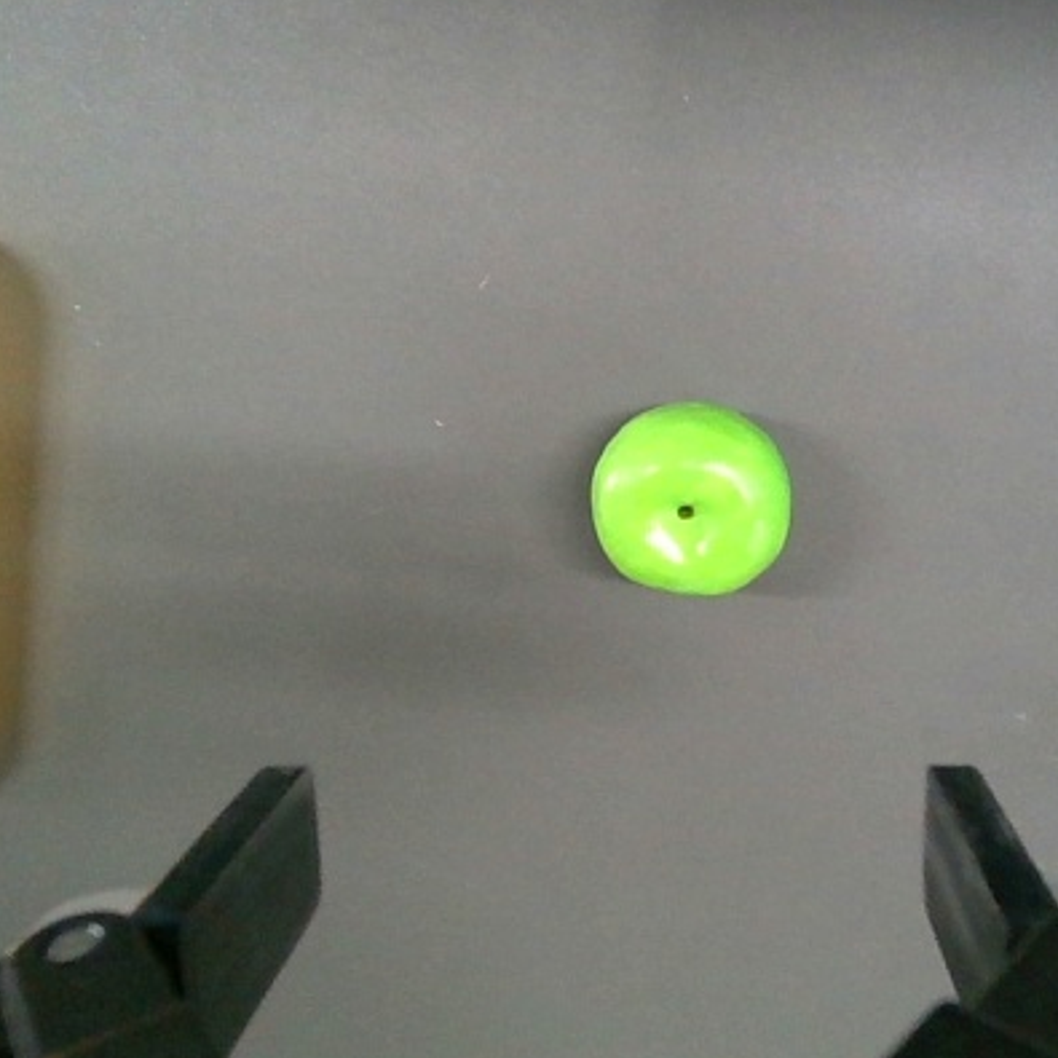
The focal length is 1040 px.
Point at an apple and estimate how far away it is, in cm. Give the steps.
Location: (689, 486)
Edge pixels: (593, 498), (788, 498)
Size in pixels = 788 − 593 = 195 px
Actual size ≈ 7.4 cm
Distance = focal length × actual size ÷ size in pixels = 1040 × 7.4 ÷ 195 = 39.5 cm
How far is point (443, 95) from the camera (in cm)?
42.9
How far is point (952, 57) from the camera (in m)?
0.421
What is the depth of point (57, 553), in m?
0.466
